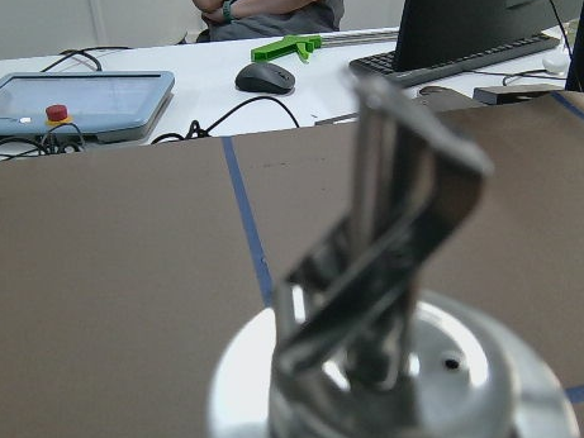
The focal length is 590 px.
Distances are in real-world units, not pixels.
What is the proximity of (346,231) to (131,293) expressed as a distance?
28.0cm

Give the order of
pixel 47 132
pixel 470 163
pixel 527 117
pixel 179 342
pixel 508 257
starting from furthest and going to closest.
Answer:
pixel 47 132, pixel 527 117, pixel 508 257, pixel 179 342, pixel 470 163

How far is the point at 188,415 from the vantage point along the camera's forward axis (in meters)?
0.332

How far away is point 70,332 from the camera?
15.33 inches

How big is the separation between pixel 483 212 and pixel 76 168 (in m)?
0.387

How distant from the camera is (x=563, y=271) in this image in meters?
0.432

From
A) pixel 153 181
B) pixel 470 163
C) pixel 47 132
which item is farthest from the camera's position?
pixel 47 132

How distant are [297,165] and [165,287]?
8.16 inches

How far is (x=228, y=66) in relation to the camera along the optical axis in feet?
3.689

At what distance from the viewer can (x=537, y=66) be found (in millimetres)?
1092

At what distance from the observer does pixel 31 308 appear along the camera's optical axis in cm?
41.0

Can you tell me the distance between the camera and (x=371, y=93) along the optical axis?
15.2cm

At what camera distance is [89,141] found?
0.835m

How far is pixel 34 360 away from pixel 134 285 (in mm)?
85

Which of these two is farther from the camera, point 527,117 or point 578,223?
point 527,117

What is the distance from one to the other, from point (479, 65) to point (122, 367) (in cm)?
94.1

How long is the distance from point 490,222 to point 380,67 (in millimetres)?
638

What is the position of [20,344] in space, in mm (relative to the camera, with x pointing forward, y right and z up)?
(381, -175, -81)

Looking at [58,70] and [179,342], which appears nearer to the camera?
[179,342]

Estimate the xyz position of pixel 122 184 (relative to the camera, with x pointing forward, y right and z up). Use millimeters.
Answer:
(552, -159, 33)

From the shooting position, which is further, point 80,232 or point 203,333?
point 80,232

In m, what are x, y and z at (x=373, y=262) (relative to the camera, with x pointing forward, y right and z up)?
(0.166, 0.023, -0.012)

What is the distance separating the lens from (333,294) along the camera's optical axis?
0.575 ft
